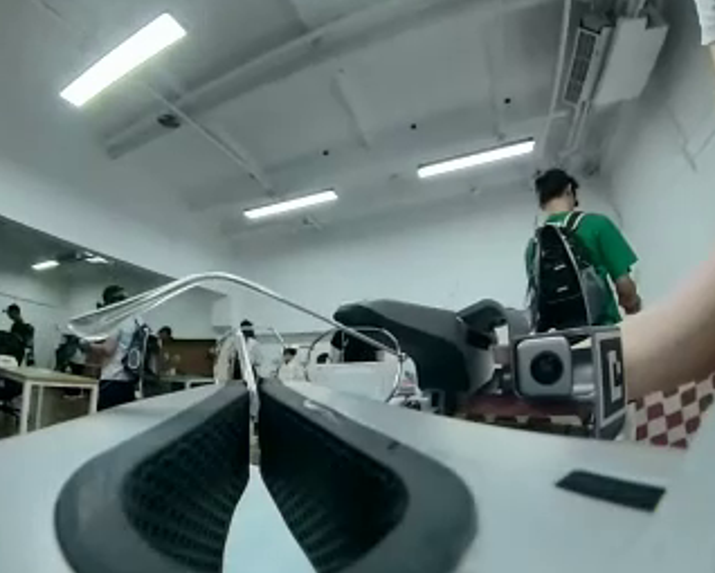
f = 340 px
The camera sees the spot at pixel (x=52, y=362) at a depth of 4.30 m.
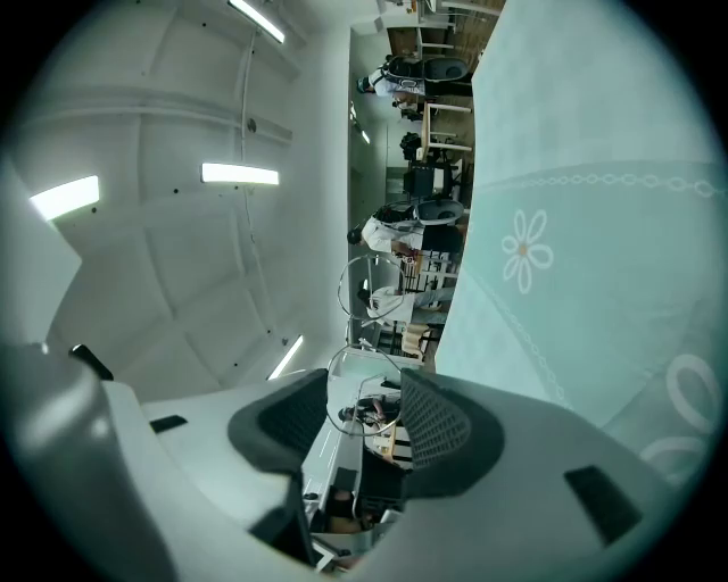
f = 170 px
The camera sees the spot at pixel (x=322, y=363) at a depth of 4.09 m.
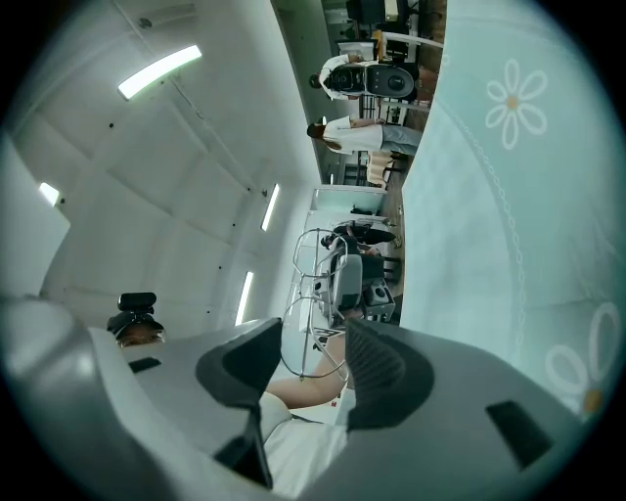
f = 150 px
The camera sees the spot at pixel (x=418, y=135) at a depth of 1.21 m.
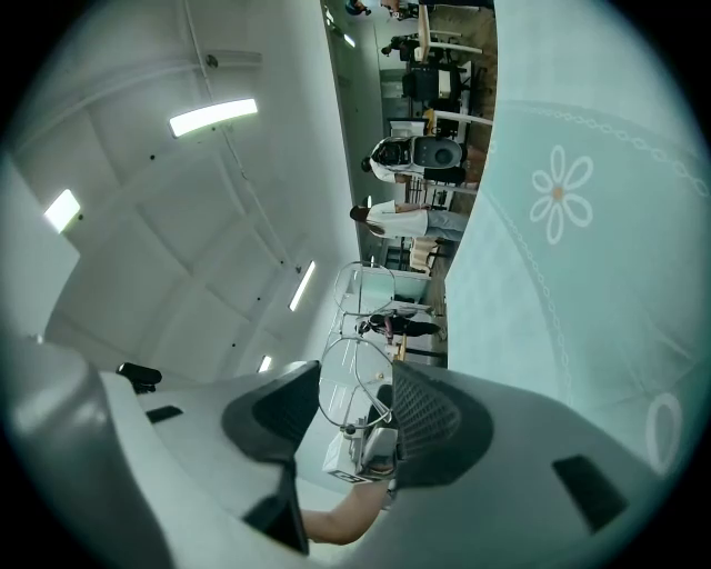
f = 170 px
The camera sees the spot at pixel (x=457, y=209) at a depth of 2.41 m.
